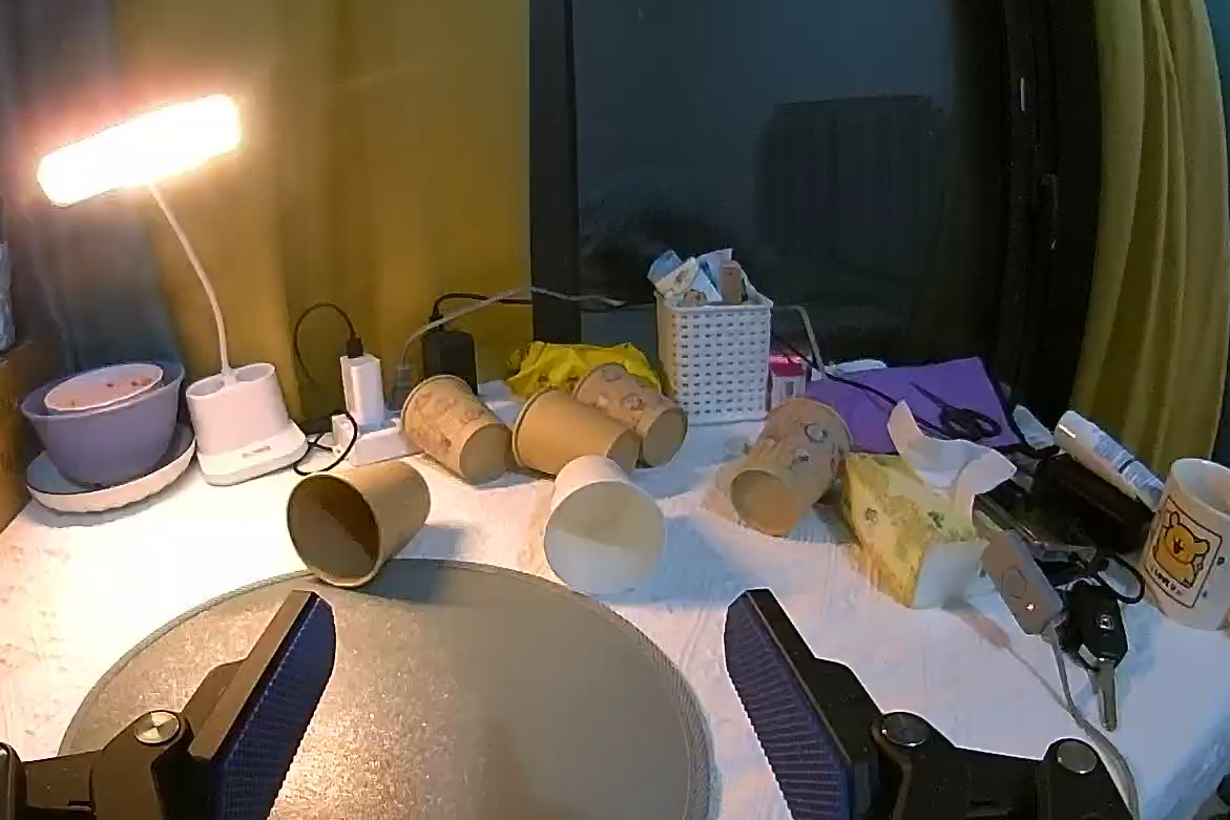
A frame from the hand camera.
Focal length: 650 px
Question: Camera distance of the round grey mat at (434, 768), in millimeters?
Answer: About 257 millimeters from the camera.

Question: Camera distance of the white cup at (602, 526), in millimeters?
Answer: About 386 millimeters from the camera.

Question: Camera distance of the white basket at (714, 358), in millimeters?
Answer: About 579 millimeters from the camera.

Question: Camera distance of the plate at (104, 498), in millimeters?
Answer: About 454 millimeters from the camera.

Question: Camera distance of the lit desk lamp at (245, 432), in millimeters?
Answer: About 548 millimeters from the camera.

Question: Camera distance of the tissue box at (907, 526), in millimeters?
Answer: About 337 millimeters from the camera.

